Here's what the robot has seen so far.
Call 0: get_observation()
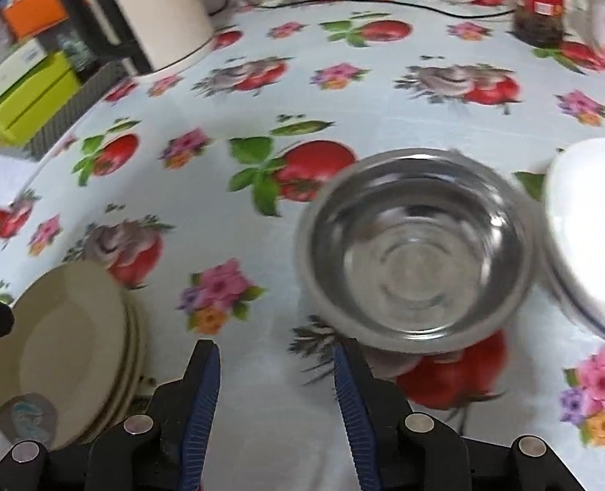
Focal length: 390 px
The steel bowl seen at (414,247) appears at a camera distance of 233 millimeters.
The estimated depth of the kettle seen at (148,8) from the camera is 398 millimeters.
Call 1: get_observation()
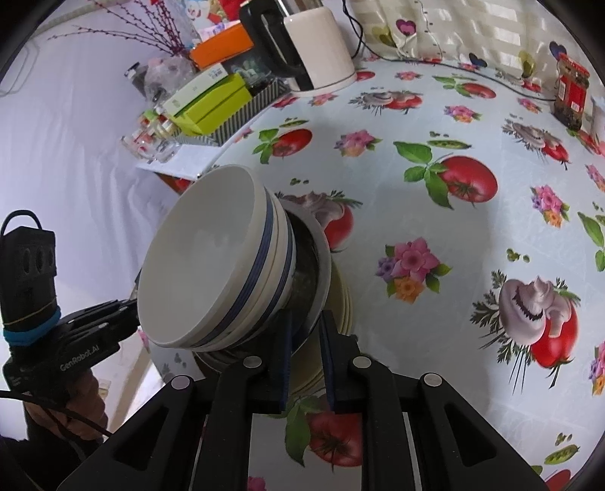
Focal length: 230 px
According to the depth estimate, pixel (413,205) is 195 millimeters from the camera.
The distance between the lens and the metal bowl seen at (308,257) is 140 millimeters.
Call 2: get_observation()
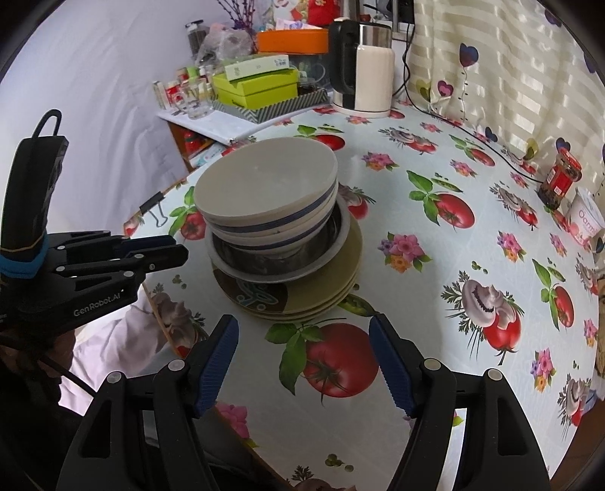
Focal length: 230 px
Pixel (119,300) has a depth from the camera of 101 millimeters.
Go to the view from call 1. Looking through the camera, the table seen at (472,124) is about 206 millimeters away.
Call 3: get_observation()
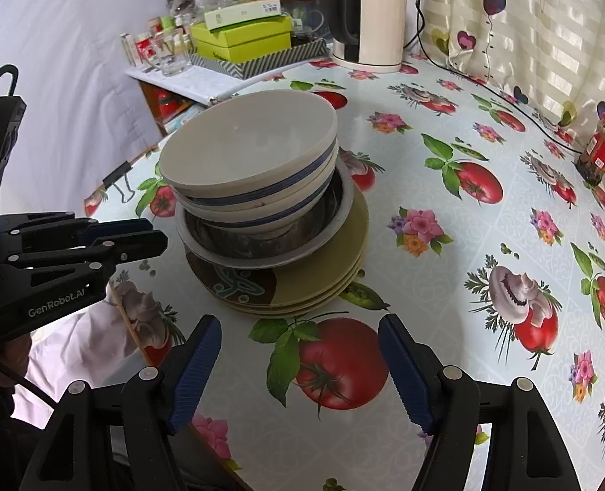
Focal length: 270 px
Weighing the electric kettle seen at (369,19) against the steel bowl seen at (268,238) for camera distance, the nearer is the steel bowl.
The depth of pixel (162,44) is 490 millimeters.
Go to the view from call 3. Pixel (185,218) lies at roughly 177 millimeters from the camera.
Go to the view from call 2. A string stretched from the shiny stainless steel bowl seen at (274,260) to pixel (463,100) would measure 620 millimeters.
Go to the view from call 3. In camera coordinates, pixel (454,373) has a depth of 69 millimeters.
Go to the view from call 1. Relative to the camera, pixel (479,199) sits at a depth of 168 millimeters.
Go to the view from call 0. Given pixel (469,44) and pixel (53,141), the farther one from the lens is pixel (53,141).
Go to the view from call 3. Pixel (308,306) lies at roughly 179 millimeters from the camera.
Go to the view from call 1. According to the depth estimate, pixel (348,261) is 198 millimeters from the camera.
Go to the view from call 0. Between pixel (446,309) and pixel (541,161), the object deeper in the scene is pixel (541,161).
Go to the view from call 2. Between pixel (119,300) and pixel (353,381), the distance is 183 millimeters.
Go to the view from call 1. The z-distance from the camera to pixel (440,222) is 177 millimeters.
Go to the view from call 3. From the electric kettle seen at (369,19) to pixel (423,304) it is 466 millimeters.
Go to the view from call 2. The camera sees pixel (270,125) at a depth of 467 millimeters.
